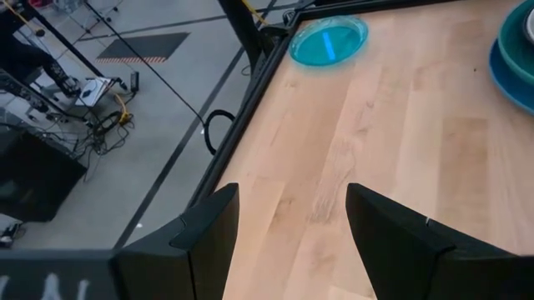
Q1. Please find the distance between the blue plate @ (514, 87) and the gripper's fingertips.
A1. 15.0in

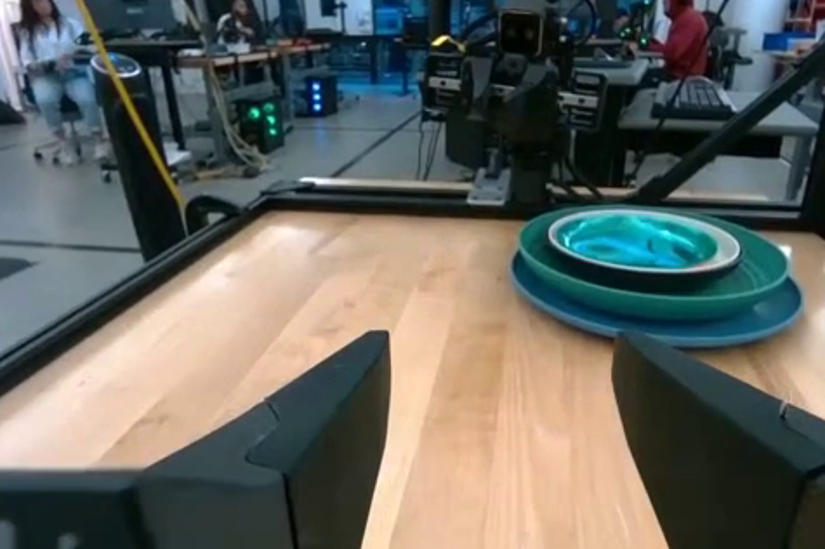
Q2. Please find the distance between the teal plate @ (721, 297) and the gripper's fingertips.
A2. 15.9in

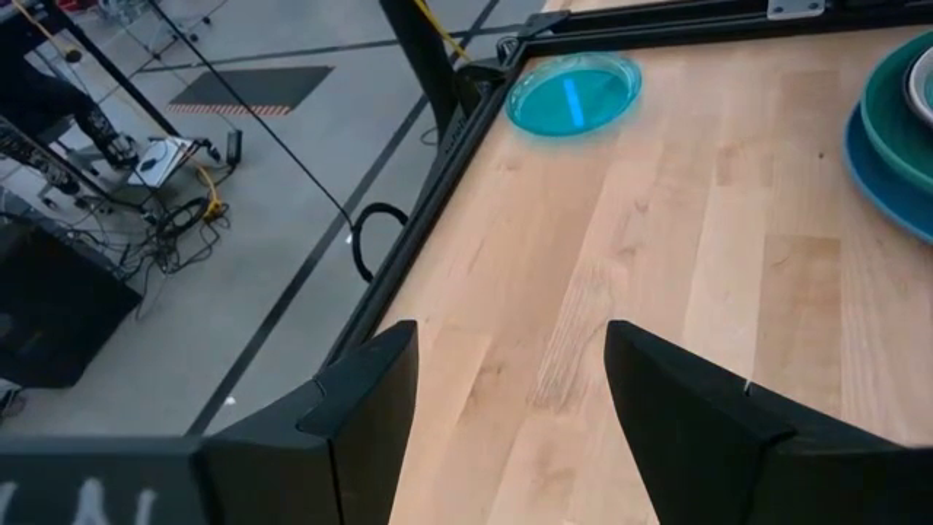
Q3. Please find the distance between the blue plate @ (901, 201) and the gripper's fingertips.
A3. 14.8in

